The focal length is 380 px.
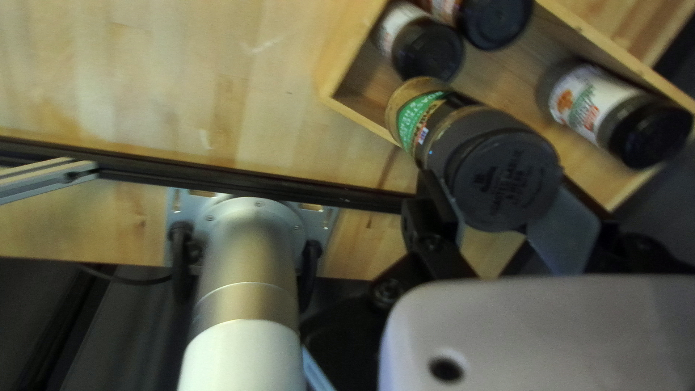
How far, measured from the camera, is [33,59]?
1.032 ft

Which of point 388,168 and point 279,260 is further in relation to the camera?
point 388,168

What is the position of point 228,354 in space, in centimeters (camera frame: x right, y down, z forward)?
(-8.6, 12.7, 29.3)

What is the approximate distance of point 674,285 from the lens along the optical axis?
8.7cm

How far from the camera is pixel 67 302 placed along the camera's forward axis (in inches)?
31.06

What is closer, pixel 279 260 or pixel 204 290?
pixel 204 290

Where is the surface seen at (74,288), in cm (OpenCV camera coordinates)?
(-57.4, 21.4, 81.9)

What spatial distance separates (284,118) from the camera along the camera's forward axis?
38.0 cm

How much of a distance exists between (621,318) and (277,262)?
0.341 metres

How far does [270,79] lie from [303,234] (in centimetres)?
18.3

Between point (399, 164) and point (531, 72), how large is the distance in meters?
0.162

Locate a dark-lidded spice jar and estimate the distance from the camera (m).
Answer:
(471, 137), 0.136 m

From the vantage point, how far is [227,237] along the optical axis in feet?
1.376

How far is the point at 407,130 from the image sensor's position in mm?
176

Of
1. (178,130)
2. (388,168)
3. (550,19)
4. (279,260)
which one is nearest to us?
(550,19)

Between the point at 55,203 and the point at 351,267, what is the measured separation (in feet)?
1.141

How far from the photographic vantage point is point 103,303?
807mm

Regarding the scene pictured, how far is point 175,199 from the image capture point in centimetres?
40.6
